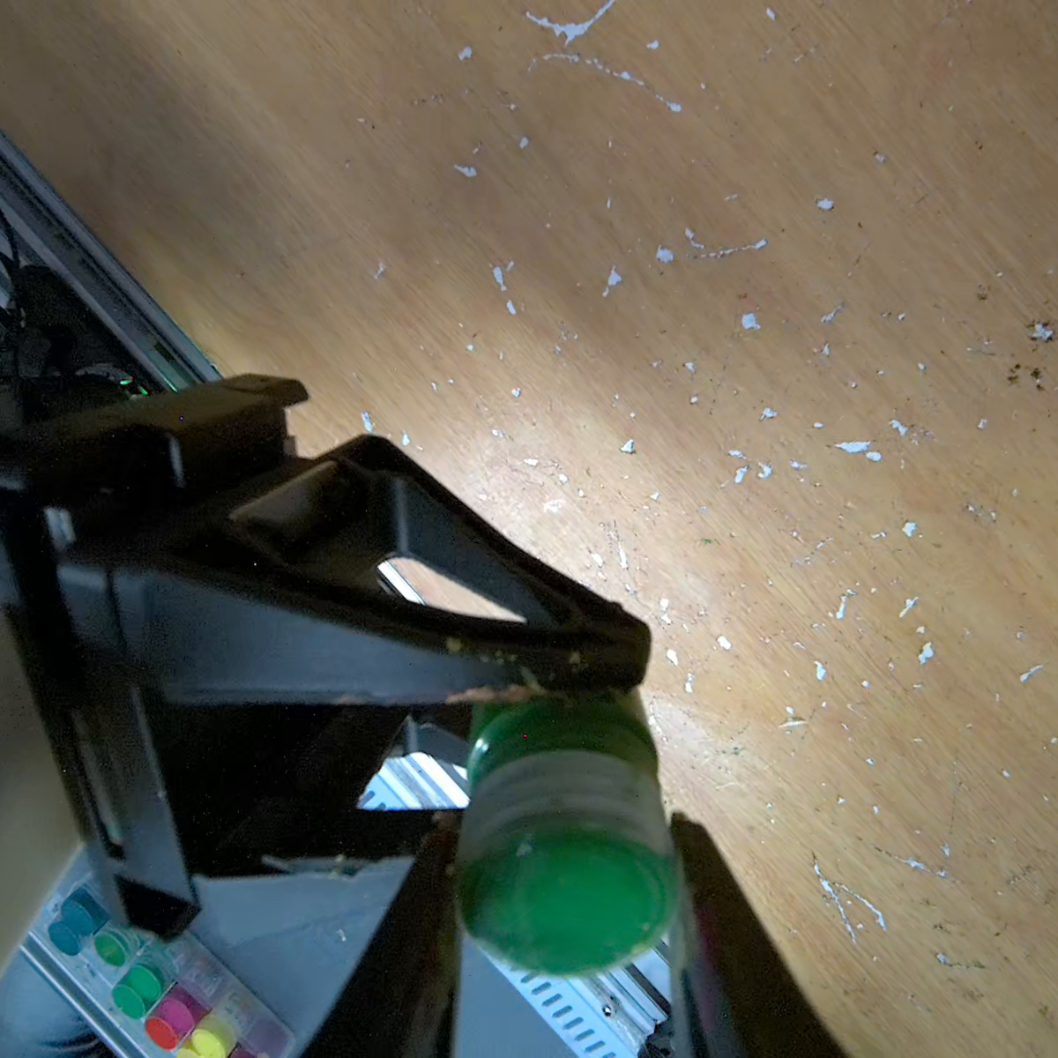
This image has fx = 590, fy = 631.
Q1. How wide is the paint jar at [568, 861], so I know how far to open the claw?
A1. 1.1 in.

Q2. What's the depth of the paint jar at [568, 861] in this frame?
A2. 3.0 in.

